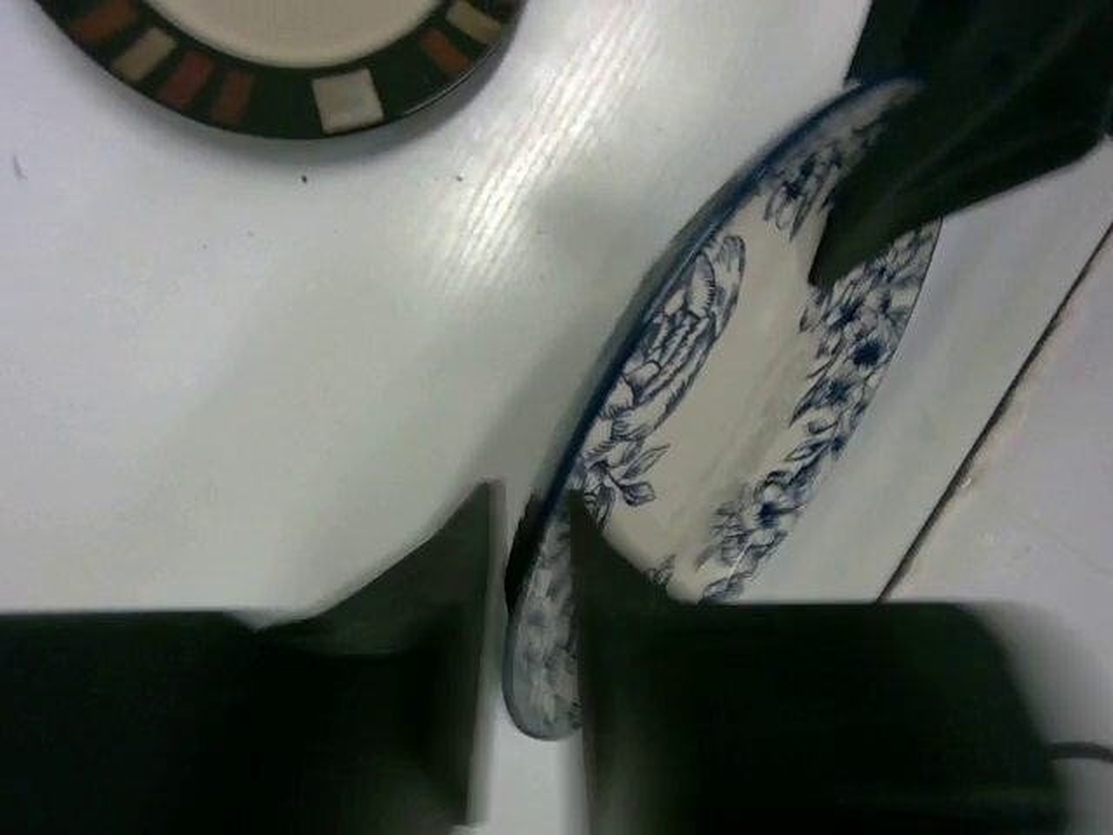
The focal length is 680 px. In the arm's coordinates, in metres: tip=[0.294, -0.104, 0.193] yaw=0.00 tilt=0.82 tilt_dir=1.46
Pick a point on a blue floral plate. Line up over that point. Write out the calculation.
Blue floral plate: at (743, 373)
Where the gripper would land: (503, 436)
Error right in the picture ≈ 0.071 m
Error up in the picture ≈ 0.029 m
Picture right, in the arm's axes = (cos(yaw), sin(yaw)) = (cos(0.00), sin(0.00)) = (1.000, 0.000)
Picture up, in the arm's axes = (-sin(yaw), cos(yaw)) = (0.000, 1.000)
Move = error right × picture right + error up × picture up = 0.071 × (1.000, 0.000) + 0.029 × (0.000, 1.000) = (0.071, 0.029) m
Goal = tip + move = (0.294, -0.104) + (0.071, 0.029) = (0.365, -0.075) m
Length of the move = √(0.071² + 0.029²) = 0.077 m
Lined up to begin with (within 0.02 m)? 0.077 ≥ 0.02, so no
